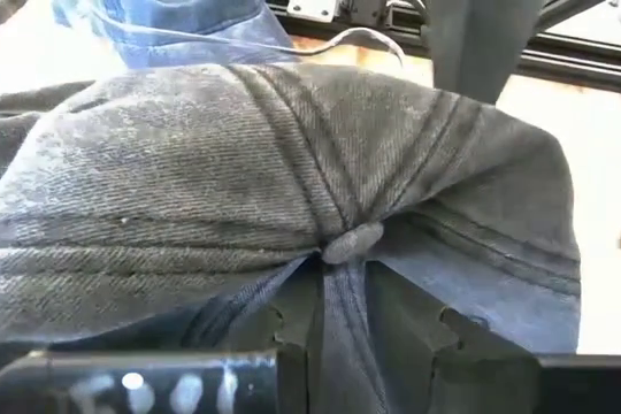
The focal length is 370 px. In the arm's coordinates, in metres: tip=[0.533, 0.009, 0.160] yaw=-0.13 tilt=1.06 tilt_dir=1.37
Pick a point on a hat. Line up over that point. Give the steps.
Hat: pixel (288, 183)
Where the gripper would land: (349, 274)
Gap right in the image ≈ -0.020 m
Gap up in the image ≈ 0.007 m
Image right, in the arm's axes = (cos(yaw), sin(yaw)) = (cos(-0.13), sin(-0.13)) = (0.992, -0.130)
Image up, in the arm's axes = (-sin(yaw), cos(yaw)) = (0.130, 0.992)
Move = gap right × image right + gap up × image up = -0.020 × (0.992, -0.130) + 0.007 × (0.130, 0.992) = (-0.019, 0.010) m
Goal = tip + move = (0.533, 0.009) + (-0.019, 0.010) = (0.514, 0.019) m
Length of the move = √((-0.019)² + 0.010²) = 0.021 m
Lined up before moving (within 0.02 m)? 0.021 ≥ 0.02, so no
